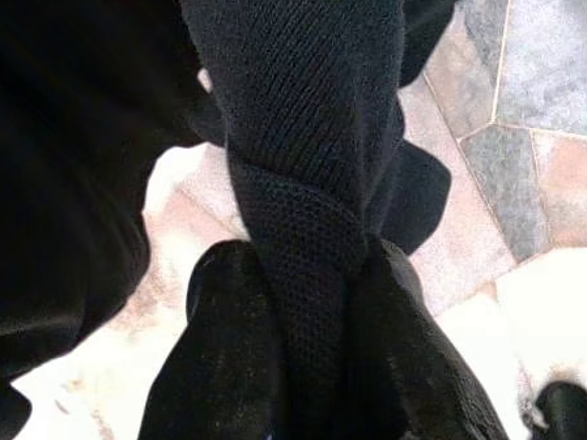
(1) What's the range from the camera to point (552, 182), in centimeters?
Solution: The depth is 67.0 centimeters.
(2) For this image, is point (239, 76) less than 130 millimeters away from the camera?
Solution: yes
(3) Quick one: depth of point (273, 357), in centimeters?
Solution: Estimated at 6.2 centimeters.
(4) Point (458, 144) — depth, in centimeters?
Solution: Close to 67.5 centimeters.
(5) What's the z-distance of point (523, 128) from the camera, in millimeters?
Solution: 675 millimeters, roughly.
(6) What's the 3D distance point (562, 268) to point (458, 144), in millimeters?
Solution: About 198 millimeters.
